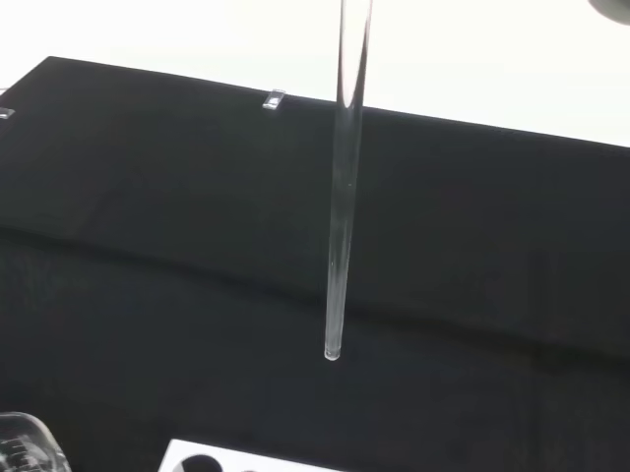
Based on this photo, what's the distance between the surface at [259, 231] and the surface at [44, 152]?
(a) 29.3cm
(b) 14.3cm
(c) 7.0cm
(d) 60.1cm
a
Report the depth value at the surface at [398, 102].
(a) 82.7cm
(b) 49.6cm
(c) 29.8cm
(d) 137.8cm
a
What's the distance from my viewpoint to the surface at [376, 424]?
(a) 29.4cm
(b) 47.9cm
b
